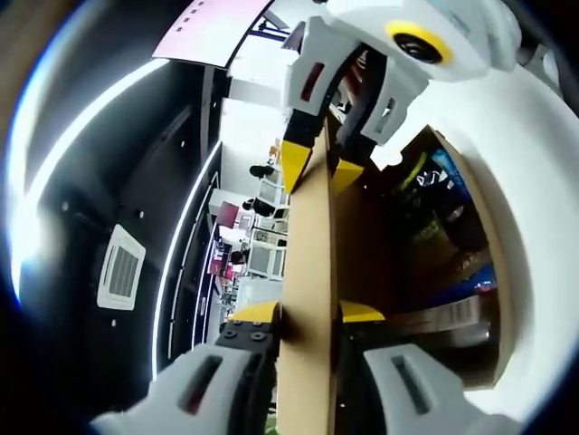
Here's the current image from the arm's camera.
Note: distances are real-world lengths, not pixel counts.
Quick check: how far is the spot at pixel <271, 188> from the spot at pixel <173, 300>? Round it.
Approximately 127 inches.

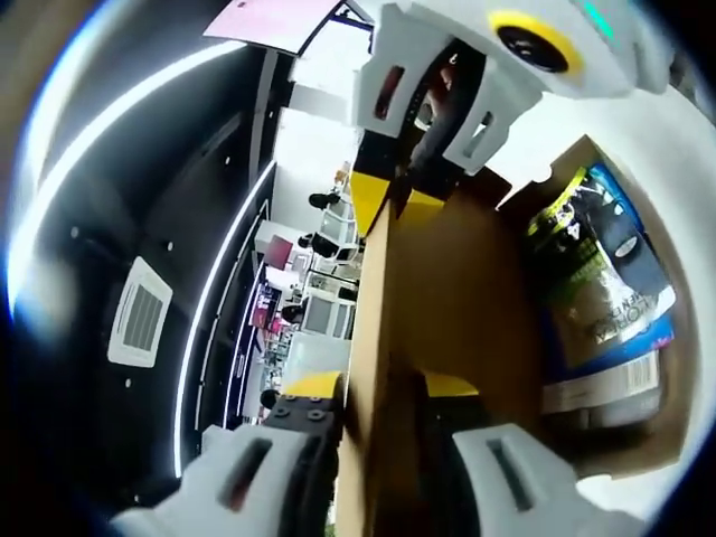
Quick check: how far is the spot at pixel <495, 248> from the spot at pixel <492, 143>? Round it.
Approximately 6 inches.

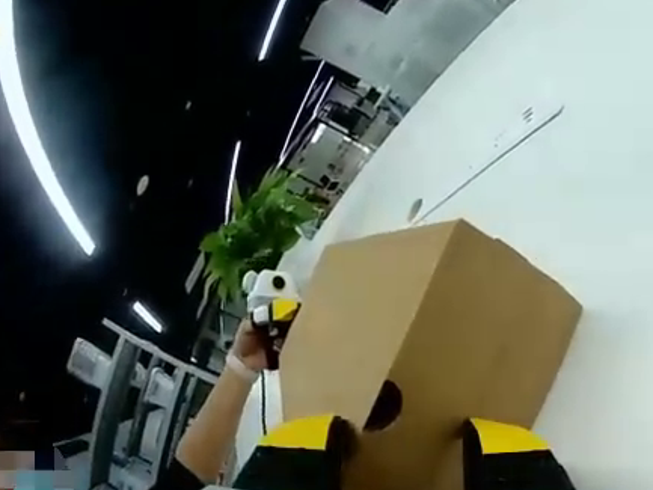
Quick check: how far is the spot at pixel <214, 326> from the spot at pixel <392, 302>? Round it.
Approximately 192 inches.

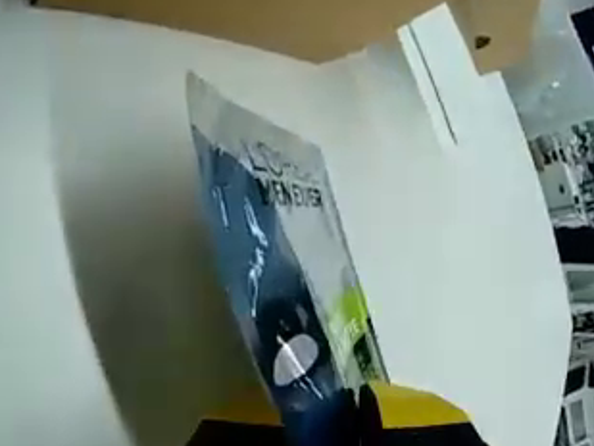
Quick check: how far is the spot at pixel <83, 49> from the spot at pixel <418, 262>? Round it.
Approximately 8 inches.

